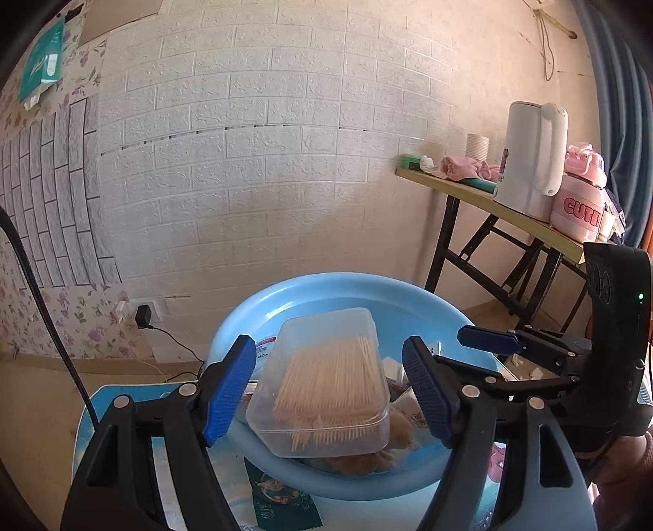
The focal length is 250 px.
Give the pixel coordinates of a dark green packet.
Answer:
(282, 503)

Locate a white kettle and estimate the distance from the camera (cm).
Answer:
[531,163], 29.5 cm

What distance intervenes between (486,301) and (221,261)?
1.36 m

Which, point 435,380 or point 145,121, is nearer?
point 435,380

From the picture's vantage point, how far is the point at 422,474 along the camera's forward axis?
0.10m

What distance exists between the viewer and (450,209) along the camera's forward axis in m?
0.69

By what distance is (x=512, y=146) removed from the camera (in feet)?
1.05

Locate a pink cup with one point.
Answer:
(580, 208)

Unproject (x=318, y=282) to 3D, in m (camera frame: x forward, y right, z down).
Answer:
(0.298, -0.012, 0.012)

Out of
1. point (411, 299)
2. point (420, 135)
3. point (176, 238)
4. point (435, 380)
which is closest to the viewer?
point (435, 380)

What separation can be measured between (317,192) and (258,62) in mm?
402

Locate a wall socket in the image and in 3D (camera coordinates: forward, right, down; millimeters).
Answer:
(155,312), at (677, -570, 129)

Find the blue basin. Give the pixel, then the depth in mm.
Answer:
(327, 282), 302 mm

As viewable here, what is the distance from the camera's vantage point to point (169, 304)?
0.68 meters

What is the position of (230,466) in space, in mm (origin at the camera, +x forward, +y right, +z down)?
(169, -92, 181)

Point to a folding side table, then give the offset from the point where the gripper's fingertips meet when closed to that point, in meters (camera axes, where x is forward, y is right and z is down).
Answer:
(510, 217), offset (0.228, 0.331, -0.136)

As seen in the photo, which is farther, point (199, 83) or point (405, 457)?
point (199, 83)

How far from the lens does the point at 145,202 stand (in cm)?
52.1

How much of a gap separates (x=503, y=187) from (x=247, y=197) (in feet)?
1.96

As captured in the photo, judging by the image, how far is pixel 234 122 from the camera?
1.669 ft

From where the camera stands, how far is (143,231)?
55.5 centimetres

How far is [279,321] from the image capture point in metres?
0.27

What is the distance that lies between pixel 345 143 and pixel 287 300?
0.52 m
